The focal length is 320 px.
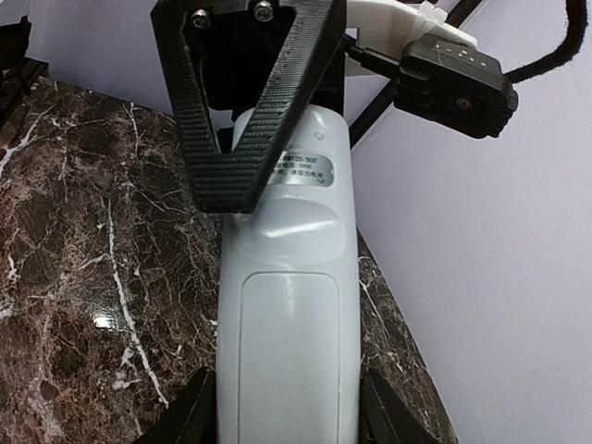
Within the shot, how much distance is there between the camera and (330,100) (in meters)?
0.13

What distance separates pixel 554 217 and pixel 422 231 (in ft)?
0.90

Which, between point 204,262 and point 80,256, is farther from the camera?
point 204,262

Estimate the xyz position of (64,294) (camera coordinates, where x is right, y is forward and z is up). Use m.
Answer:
(-0.212, 0.245, -0.068)

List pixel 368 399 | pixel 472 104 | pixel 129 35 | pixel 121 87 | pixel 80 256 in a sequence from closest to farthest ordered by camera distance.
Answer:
pixel 368 399
pixel 472 104
pixel 80 256
pixel 129 35
pixel 121 87

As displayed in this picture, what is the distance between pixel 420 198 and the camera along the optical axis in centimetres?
63.5

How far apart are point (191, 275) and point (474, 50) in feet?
1.14

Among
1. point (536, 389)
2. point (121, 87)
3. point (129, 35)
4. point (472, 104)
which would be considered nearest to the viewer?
point (472, 104)

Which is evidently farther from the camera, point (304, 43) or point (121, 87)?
point (121, 87)

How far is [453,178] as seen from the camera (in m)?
0.58

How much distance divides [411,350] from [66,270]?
546mm

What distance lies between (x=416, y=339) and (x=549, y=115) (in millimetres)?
514

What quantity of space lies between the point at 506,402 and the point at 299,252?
0.58 meters

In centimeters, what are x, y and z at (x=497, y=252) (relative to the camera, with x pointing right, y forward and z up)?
(38.0, 48.6, -5.4)

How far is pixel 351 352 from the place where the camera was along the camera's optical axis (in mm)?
86

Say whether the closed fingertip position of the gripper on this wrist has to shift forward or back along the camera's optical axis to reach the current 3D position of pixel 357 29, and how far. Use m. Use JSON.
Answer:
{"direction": "forward", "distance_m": 0.027}

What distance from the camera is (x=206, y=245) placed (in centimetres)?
40.6

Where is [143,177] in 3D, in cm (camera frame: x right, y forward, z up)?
(-20.3, 41.5, 6.5)

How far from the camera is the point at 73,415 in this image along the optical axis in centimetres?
18.3

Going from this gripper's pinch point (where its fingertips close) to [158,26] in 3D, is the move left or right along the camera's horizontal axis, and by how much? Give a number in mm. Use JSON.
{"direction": "left", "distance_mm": 45}

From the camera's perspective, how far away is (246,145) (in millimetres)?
84

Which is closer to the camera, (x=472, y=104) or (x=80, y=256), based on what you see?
(x=472, y=104)

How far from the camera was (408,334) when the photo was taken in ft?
1.79

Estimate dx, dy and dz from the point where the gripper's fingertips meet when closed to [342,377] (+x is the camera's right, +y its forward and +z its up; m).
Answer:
(0.015, -0.012, 0.008)

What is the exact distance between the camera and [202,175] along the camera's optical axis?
0.08 m

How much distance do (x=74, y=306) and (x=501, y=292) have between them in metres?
0.62

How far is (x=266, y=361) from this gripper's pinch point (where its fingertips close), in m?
0.02
